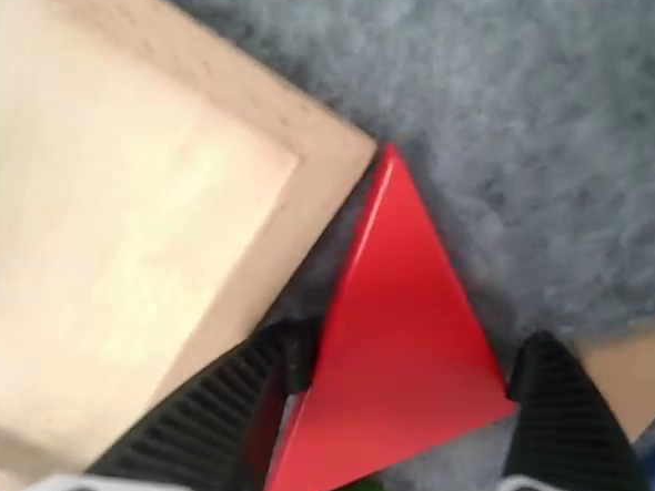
distance between the red triangle @ x=397, y=306 and the square wooden tray @ x=253, y=111: 4.8 cm
distance between the spot at x=410, y=335 and the spot at x=610, y=212: 4.9 cm
distance between the spot at x=618, y=328 and the spot at x=441, y=234: 4.8 cm
distance between the spot at x=222, y=193 and the spot at x=4, y=258: 5.1 cm
